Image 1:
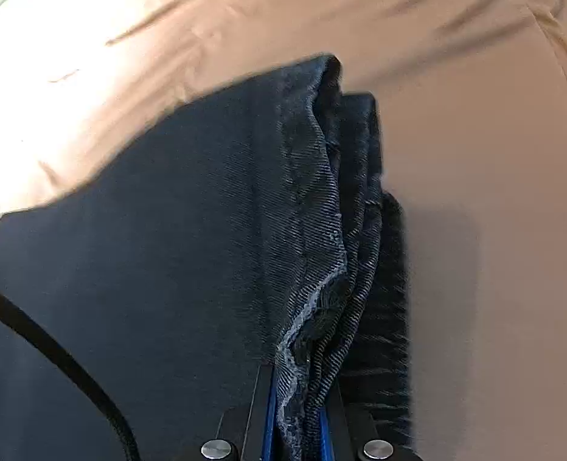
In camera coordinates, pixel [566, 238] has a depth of 18.5 cm.
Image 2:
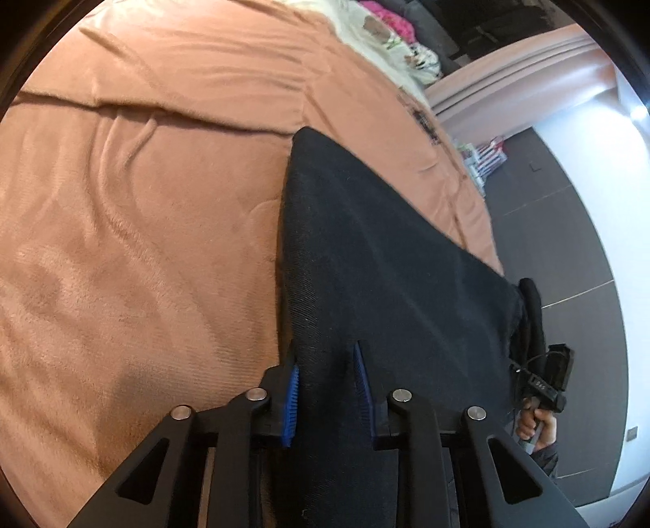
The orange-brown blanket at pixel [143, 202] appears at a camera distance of 10.0 cm.
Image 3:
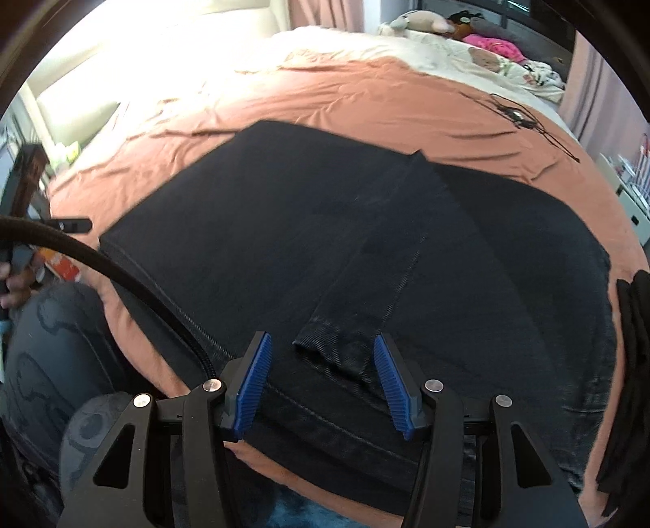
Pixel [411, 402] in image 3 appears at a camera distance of 6.6 cm.
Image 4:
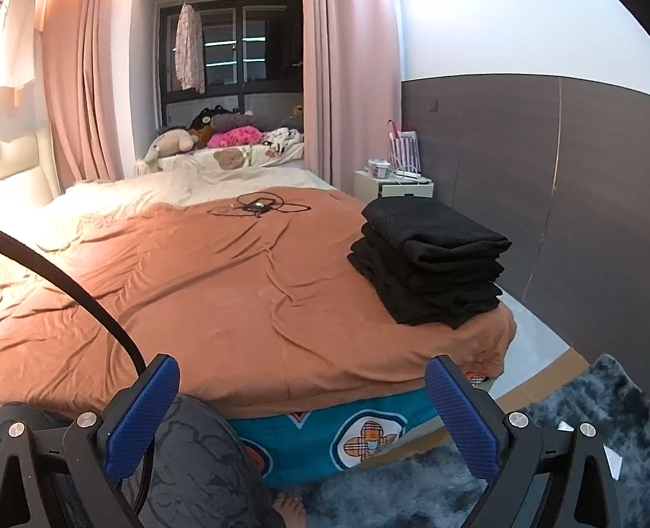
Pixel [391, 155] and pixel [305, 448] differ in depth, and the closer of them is pixel [305, 448].
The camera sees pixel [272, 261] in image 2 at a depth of 13.9 cm.
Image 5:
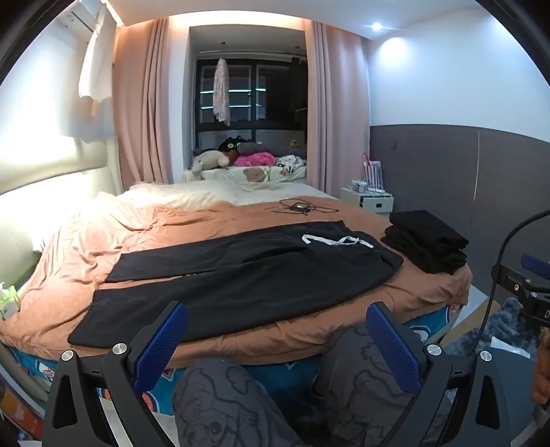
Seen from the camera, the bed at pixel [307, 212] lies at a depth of 108.1 cm.
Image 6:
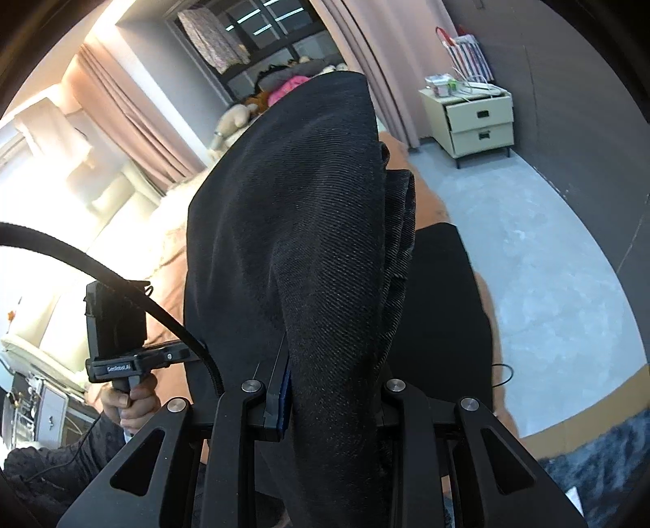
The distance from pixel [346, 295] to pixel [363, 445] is 4.8 cm.
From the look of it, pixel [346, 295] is 7.2 cm from the camera.
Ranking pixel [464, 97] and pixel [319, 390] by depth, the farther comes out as pixel [464, 97].
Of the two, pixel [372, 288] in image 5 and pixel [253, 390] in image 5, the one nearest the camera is pixel [253, 390] in image 5.
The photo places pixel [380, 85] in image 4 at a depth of 184.0 cm.
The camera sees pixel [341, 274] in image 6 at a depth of 7.3 cm.
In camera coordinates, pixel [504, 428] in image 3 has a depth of 4.8 cm.
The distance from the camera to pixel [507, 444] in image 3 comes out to 4.3 cm.
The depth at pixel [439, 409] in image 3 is 6.1 cm.
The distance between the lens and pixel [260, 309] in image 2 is 12.6 cm.
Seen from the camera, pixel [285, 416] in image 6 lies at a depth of 7.3 cm.
